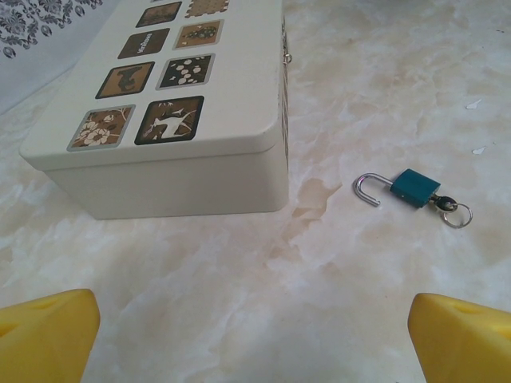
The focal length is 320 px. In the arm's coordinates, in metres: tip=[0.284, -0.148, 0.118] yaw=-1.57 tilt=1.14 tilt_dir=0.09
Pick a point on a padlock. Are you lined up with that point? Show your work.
Padlock: pixel (412, 187)
Where the gripper would land if lowered straight down: (289, 372)
Gap right in the picture: about 0.094 m
Gap up in the picture: about 0.107 m
Picture right, in the arm's axes = (cos(yaw), sin(yaw)) = (cos(-1.57), sin(-1.57)) = (0.001, -1.000)
Picture up, in the arm's axes = (-sin(yaw), cos(yaw)) = (1.000, 0.001)
Move = gap right * picture right + gap up * picture up = 0.094 * (0.001, -1.000) + 0.107 * (1.000, 0.001) = (0.107, -0.094) m
New position = tip + move = (0.284, -0.148) + (0.107, -0.094) = (0.391, -0.242) m
Distance to move = sqrt(0.107^2 + (-0.094)^2) = 0.142 m
Lined up (within 0.02 m)? 0.142 >= 0.02, so no
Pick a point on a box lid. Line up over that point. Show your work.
Box lid: pixel (176, 80)
Where the gripper would land if lowered straight down: (289, 372)
Gap right in the picture: about -0.057 m
Gap up in the picture: about 0.167 m
Picture right, in the arm's axes = (cos(yaw), sin(yaw)) = (cos(-1.57), sin(-1.57)) = (0.001, -1.000)
Picture up, in the arm's axes = (-sin(yaw), cos(yaw)) = (1.000, 0.001)
Move = gap right * picture right + gap up * picture up = -0.057 * (0.001, -1.000) + 0.167 * (1.000, 0.001) = (0.167, 0.057) m
New position = tip + move = (0.284, -0.148) + (0.167, 0.057) = (0.451, -0.091) m
Distance to move = sqrt(0.167^2 + 0.057^2) = 0.176 m
Lined up to begin with (within 0.02 m)? 0.176 >= 0.02, so no
